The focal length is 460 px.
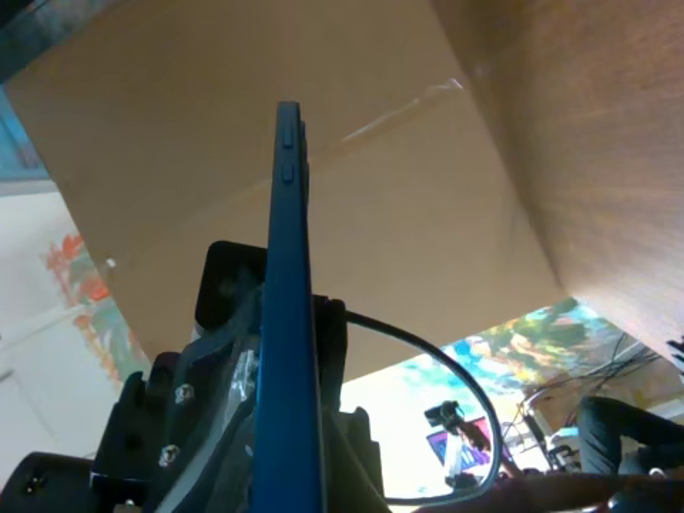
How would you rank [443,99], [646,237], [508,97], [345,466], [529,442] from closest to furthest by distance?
1. [345,466]
2. [646,237]
3. [508,97]
4. [443,99]
5. [529,442]

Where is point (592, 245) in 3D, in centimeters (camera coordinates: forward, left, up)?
(57.7, -29.3, 1.3)

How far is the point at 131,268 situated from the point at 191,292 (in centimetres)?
13.0

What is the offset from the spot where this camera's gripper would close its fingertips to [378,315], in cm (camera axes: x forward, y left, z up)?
(74.4, -7.2, -7.1)

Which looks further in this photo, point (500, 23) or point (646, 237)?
point (500, 23)

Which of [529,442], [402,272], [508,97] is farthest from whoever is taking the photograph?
[529,442]

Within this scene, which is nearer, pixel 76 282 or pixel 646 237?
pixel 646 237

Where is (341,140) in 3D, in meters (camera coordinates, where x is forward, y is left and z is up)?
(0.774, 0.003, 0.194)

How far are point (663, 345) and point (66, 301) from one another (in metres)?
2.530

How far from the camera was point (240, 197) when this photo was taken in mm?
810

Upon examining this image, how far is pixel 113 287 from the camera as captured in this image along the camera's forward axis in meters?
0.878

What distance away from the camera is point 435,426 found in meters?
2.450

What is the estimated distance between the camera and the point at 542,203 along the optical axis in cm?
68.2

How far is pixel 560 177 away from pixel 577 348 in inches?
84.02

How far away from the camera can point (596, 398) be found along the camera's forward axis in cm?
168.0

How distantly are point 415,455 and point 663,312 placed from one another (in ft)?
7.762

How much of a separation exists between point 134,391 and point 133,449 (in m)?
0.023

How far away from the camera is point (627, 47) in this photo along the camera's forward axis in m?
0.339

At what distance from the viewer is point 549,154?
1.858 ft

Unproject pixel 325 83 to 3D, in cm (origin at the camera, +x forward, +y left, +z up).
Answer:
(75.5, 2.8, 28.3)

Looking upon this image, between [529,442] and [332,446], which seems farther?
[529,442]

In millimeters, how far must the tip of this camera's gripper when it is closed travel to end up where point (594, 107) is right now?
426

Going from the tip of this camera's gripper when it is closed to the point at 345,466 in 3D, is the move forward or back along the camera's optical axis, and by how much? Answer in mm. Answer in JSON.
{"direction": "back", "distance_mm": 28}

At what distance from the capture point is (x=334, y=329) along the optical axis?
0.417ft

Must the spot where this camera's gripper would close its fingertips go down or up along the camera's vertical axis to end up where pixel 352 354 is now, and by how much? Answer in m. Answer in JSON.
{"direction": "down", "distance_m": 0.144}

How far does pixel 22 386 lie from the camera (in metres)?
2.062

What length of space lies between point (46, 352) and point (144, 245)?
1805 millimetres
